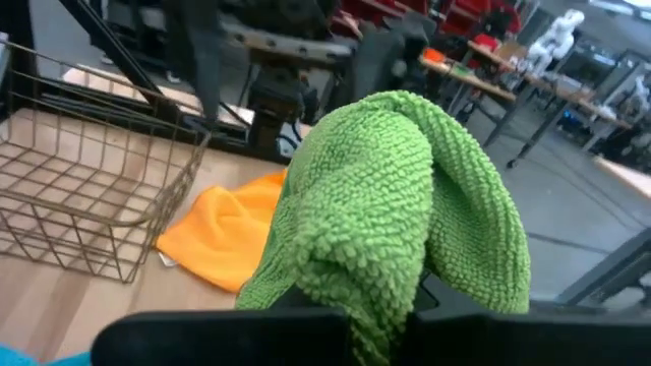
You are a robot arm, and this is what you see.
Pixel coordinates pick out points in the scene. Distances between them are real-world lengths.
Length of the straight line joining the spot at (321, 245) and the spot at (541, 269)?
I'd say 272.6 cm.
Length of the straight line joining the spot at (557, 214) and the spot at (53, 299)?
I'd say 377.8 cm.
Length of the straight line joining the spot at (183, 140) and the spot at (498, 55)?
I'd say 386.3 cm.
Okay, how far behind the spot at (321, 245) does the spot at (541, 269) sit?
The spot at (541, 269) is farther by 221.2 cm.
